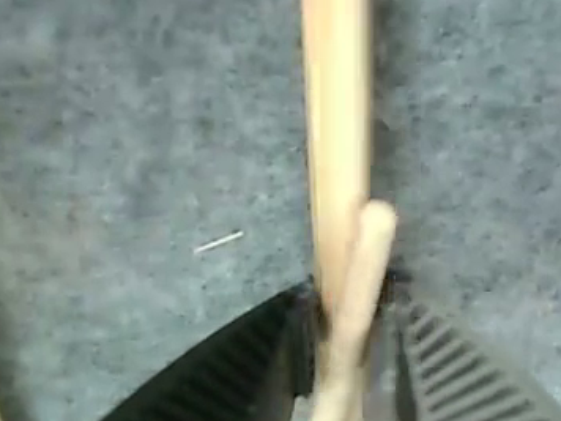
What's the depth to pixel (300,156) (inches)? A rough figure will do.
4 in

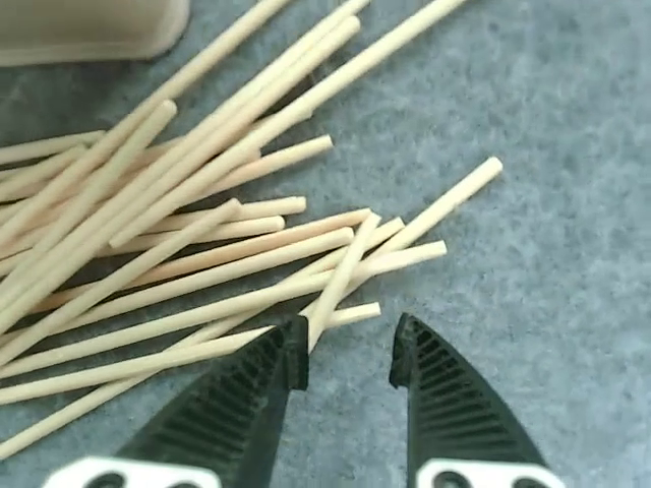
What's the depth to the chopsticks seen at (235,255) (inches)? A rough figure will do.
6 in

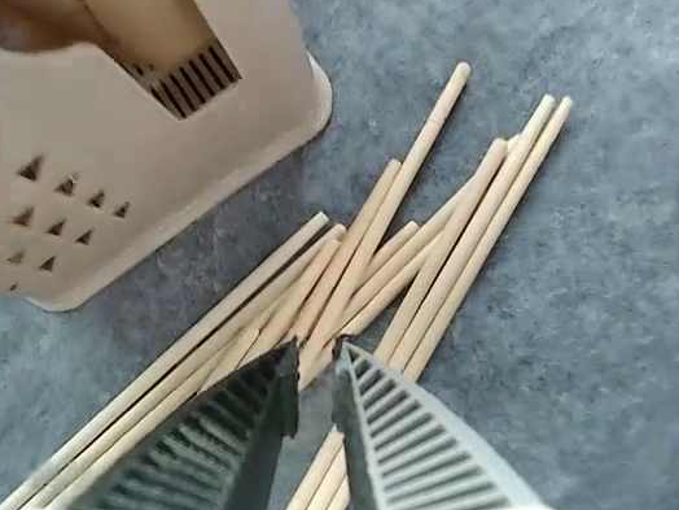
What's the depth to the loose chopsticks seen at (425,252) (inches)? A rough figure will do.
8 in

